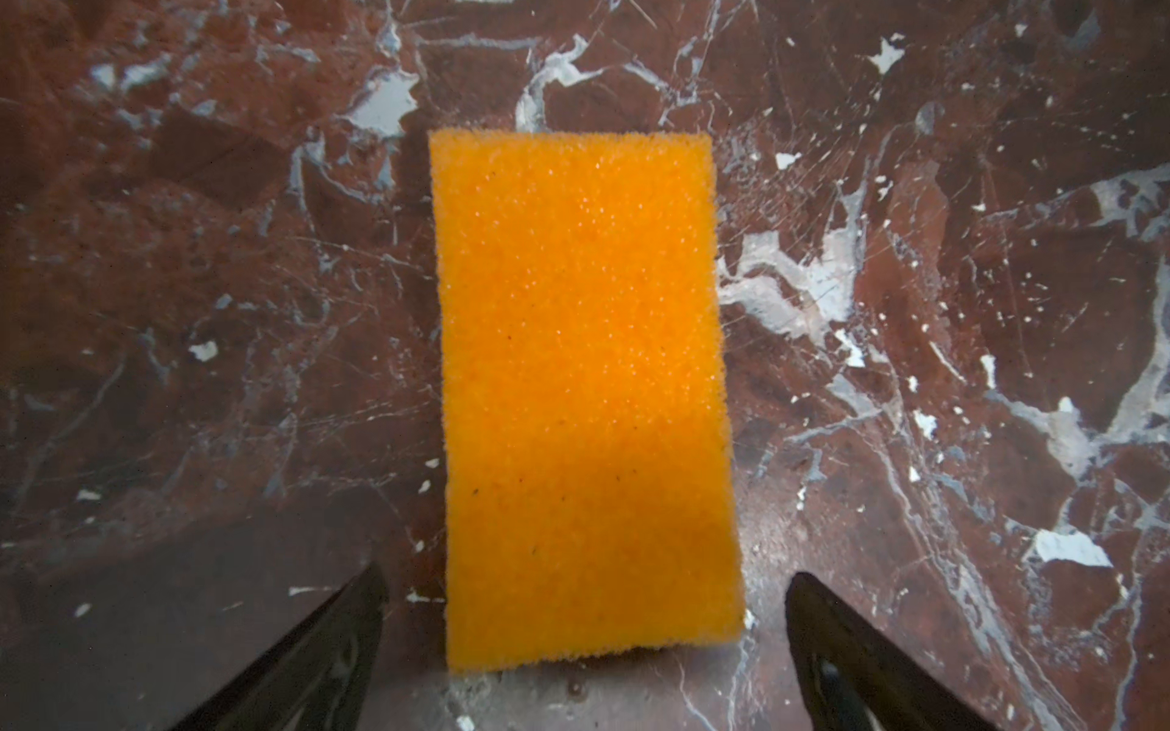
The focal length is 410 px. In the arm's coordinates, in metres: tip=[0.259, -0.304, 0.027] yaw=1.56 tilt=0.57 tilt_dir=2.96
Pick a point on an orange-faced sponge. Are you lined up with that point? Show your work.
Orange-faced sponge: at (595, 546)
Going straight down, the gripper lands at: (579, 601)
Gap right in the image ~ 0.004 m
Gap up in the image ~ 0.012 m
Image right, in the arm's axes = (cos(yaw), sin(yaw)) = (cos(1.56), sin(1.56)) = (0.011, 1.000)
Image up, in the arm's axes = (-sin(yaw), cos(yaw)) = (-1.000, 0.011)
Move = gap right * image right + gap up * image up = 0.004 * (0.011, 1.000) + 0.012 * (-1.000, 0.011) = (-0.012, 0.004) m
New position = tip + move = (0.259, -0.304) + (-0.012, 0.004) = (0.247, -0.300) m
Length of the move = sqrt((-0.012)**2 + 0.004**2) = 0.013 m
Lined up (within 0.02 m)? 0.013 < 0.02, so yes
